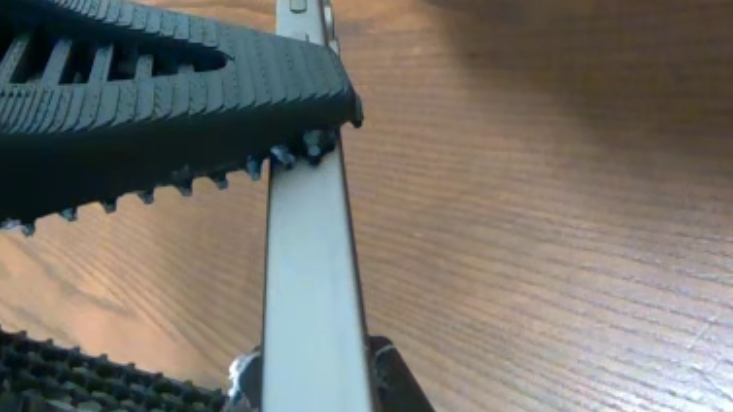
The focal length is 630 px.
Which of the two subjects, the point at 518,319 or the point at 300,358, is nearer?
the point at 300,358

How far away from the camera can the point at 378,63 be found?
27.2 centimetres

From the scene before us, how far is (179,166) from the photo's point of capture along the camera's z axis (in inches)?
2.36

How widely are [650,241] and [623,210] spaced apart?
0.01 meters

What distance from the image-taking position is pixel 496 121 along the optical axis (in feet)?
0.75

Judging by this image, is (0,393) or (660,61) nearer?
(0,393)

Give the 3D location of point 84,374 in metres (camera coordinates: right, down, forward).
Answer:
(-0.058, 0.035, 0.128)

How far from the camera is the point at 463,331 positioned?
0.23 metres

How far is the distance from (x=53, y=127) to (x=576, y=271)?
0.18 metres

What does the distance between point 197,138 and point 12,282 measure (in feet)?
2.20

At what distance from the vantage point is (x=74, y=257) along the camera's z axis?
1.664ft

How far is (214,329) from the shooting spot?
34.8 cm

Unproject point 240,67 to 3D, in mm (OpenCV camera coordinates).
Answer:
(-14, -15, 68)

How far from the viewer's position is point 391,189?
26.2cm

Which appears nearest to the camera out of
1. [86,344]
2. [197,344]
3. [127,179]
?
[127,179]

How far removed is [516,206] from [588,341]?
4.8 cm

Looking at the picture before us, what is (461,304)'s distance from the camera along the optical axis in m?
0.23
